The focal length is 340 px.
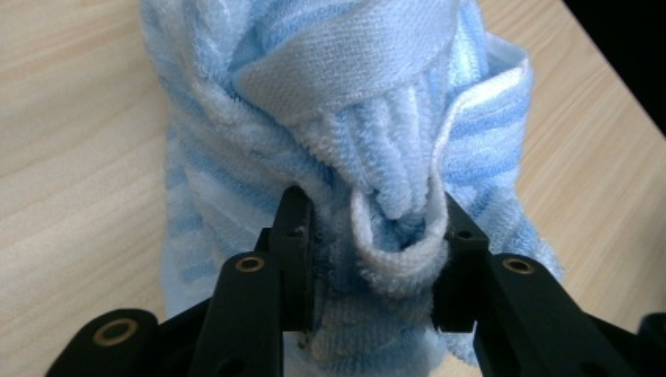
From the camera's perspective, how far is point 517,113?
0.330ft

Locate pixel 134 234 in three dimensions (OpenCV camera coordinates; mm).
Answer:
(-84, 19, 143)

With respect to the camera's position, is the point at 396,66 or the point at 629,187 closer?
the point at 396,66

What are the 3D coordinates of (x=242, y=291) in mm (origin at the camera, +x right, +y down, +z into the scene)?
(-16, 19, 62)

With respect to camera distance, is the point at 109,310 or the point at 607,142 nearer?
the point at 109,310

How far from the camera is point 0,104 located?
0.139m

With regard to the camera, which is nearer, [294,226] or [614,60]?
[294,226]

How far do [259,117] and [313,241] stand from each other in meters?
0.034

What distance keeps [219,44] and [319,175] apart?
40 millimetres

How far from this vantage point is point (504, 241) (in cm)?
9.6

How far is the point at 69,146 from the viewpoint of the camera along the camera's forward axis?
14.3cm

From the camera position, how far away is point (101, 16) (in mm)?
160

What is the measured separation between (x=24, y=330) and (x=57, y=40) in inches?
4.81

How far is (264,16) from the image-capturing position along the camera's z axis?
82 millimetres

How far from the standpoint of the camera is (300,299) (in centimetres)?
7.6

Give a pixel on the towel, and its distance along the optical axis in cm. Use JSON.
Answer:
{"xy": [393, 157], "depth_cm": 7.4}

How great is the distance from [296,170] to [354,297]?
35 millimetres

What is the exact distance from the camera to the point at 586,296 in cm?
21.7
